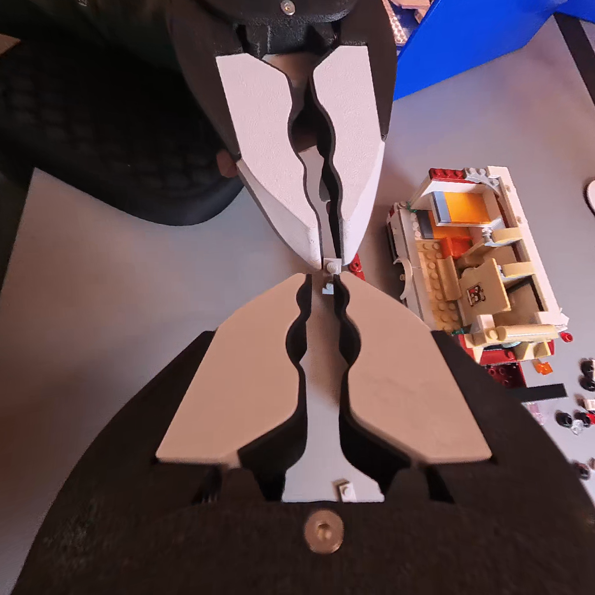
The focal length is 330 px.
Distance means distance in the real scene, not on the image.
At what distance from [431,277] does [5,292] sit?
0.871 feet

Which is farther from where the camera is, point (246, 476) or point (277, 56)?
point (277, 56)

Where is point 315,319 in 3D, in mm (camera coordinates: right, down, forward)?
(14, 15, 230)

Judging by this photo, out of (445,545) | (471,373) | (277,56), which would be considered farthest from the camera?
(277,56)

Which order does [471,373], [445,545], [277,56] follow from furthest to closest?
[277,56]
[471,373]
[445,545]

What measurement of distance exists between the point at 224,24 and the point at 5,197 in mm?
186

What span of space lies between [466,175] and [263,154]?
0.15 metres

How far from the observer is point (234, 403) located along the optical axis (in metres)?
0.07

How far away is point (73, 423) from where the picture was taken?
0.19m

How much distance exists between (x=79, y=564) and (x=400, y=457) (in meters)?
0.05

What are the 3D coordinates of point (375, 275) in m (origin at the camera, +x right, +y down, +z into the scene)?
(0.061, -0.017, 0.249)

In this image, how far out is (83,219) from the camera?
23.0 centimetres

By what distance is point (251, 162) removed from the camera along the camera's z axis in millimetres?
135

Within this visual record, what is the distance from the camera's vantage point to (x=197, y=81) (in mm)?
133

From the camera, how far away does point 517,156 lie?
1.064 feet

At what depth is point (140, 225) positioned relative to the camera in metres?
0.23

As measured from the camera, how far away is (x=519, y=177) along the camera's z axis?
314 mm

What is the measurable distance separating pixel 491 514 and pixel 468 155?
343mm

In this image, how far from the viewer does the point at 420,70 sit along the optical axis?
0.965 ft

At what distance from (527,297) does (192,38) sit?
0.22 meters

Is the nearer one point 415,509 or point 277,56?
point 415,509

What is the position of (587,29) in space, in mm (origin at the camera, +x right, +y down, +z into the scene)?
(422, -390, 445)
